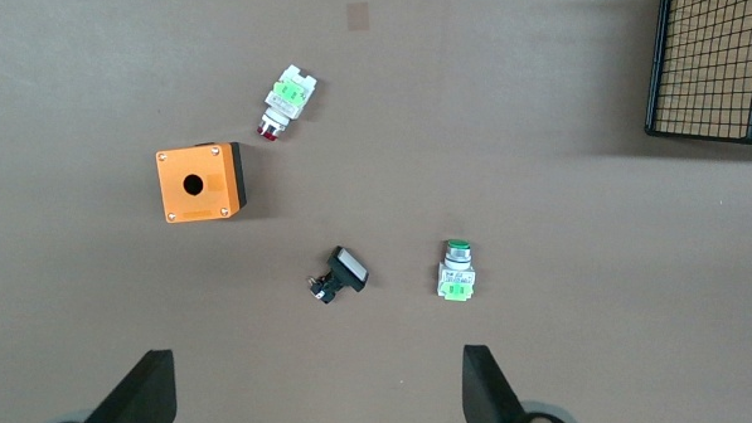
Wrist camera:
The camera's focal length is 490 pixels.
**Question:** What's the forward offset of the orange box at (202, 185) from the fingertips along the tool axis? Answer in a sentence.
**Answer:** The remaining forward travel before the fingers are even with the orange box is 361mm.

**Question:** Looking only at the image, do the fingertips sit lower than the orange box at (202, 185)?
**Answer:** Yes.

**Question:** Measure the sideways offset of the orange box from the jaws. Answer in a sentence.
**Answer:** The side offset from the fingertips to the orange box works out to 152mm left.

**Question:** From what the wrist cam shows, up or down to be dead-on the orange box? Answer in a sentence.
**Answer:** In the camera picture, the jaws need to travel toward the orange box by going up.

